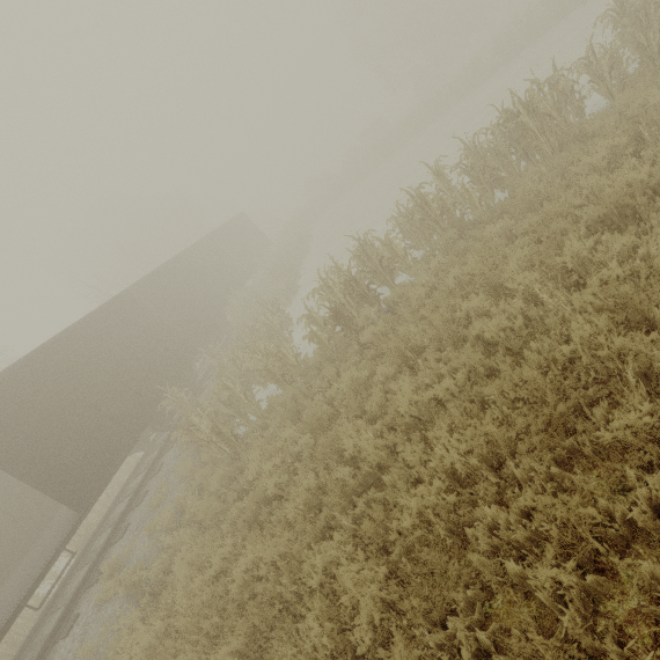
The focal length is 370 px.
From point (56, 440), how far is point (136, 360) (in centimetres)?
393

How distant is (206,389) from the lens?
1508 cm

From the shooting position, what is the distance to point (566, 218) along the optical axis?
623cm

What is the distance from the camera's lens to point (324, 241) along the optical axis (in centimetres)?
2768

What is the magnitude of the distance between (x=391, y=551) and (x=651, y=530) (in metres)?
2.59

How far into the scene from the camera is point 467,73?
25494 mm

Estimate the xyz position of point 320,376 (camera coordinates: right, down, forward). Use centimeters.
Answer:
(-22, 113, 903)

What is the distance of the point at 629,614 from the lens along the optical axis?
105 inches

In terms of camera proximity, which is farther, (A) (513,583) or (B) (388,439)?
(B) (388,439)

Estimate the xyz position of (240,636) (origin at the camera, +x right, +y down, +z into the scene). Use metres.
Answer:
(-1.10, 3.79, 4.69)

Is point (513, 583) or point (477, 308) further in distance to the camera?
point (477, 308)

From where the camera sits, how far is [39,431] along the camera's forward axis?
9.36 metres

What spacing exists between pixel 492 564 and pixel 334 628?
183 cm

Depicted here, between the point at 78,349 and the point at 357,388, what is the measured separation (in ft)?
30.6

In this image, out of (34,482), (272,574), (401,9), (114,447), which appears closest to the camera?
(272,574)

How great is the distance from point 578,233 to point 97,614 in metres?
11.6

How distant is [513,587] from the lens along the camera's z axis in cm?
333

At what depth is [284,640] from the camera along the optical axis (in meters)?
4.41

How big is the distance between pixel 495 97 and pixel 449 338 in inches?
844

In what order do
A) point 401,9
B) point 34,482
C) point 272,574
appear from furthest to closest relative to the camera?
point 401,9 → point 34,482 → point 272,574

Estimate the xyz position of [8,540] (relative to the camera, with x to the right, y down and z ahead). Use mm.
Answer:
(-8614, 5637, 10382)

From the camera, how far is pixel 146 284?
52.7ft

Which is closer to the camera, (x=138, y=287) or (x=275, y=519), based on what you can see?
(x=275, y=519)
